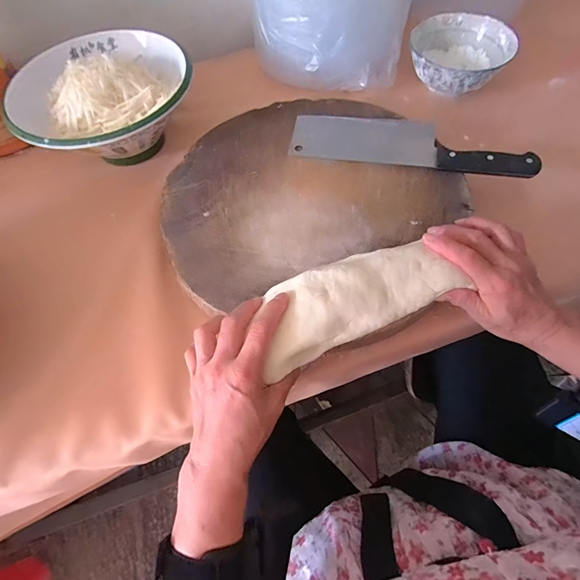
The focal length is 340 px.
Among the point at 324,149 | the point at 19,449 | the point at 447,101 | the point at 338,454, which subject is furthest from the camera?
the point at 338,454

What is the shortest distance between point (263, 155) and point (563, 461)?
0.540m

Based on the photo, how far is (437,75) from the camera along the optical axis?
0.490 m

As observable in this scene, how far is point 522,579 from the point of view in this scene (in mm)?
198

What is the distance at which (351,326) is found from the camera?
0.305 m

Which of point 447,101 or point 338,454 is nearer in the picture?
point 447,101

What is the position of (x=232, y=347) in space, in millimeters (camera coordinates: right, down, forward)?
(-48, 48, 285)

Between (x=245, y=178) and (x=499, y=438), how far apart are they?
49.5 cm

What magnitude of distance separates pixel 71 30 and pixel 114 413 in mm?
598

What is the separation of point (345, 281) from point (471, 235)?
0.133 m

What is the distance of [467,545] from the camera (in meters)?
0.271

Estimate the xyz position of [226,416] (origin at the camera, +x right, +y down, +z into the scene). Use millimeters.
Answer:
(-49, 97, 264)

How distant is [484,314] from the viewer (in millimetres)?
329

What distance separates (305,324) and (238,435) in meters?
0.102

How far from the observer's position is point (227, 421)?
0.263 m

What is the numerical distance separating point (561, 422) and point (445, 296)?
0.160 metres

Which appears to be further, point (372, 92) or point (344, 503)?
point (372, 92)

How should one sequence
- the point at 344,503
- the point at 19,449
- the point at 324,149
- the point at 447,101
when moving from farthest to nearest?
the point at 447,101 > the point at 324,149 > the point at 344,503 > the point at 19,449

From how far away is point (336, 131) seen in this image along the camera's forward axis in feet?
1.475

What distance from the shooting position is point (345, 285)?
1.002ft

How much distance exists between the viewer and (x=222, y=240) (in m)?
0.386

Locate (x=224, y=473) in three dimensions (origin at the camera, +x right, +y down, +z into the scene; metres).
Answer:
(-0.048, 0.135, 0.254)
